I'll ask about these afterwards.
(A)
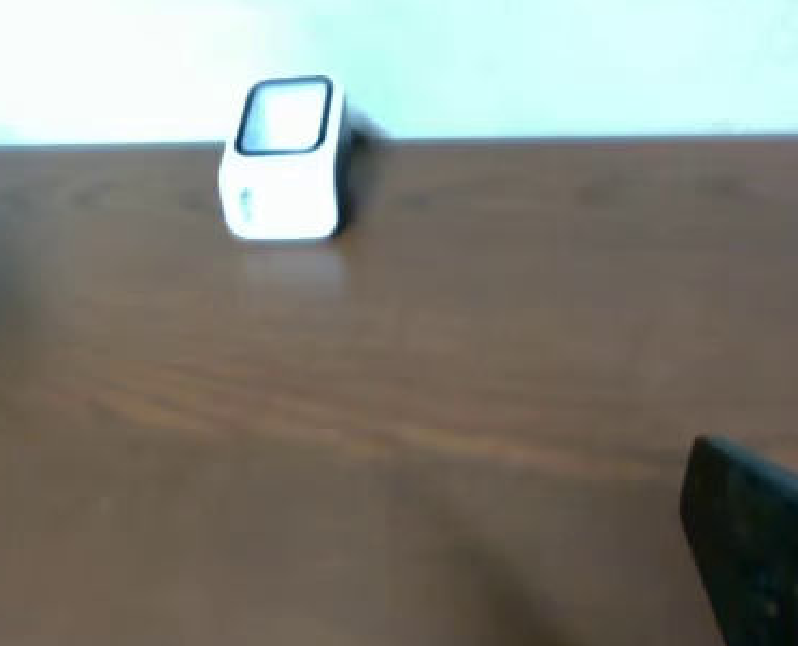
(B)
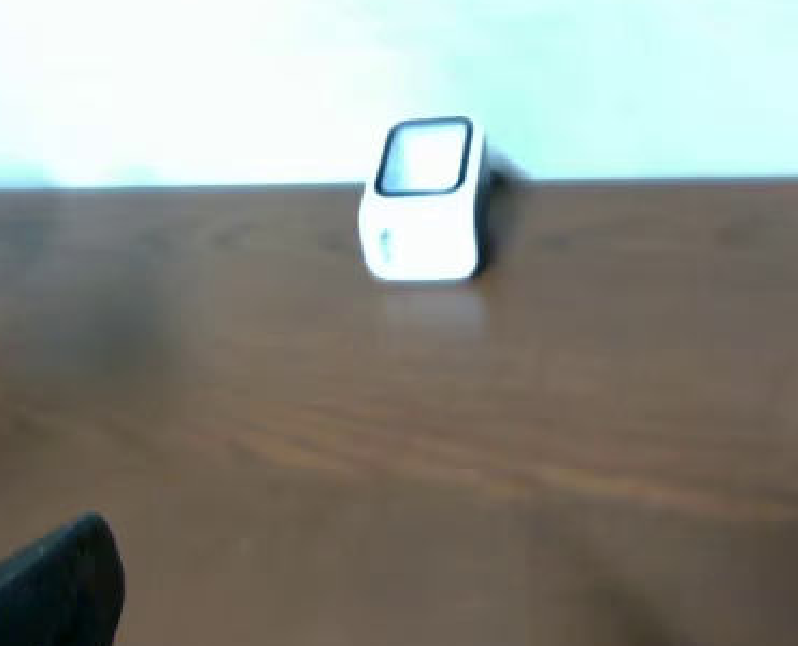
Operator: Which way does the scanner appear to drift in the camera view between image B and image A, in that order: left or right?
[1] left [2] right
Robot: [1]
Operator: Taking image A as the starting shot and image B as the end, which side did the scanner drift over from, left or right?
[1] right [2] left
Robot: [2]
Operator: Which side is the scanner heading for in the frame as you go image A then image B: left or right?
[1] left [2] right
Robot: [2]
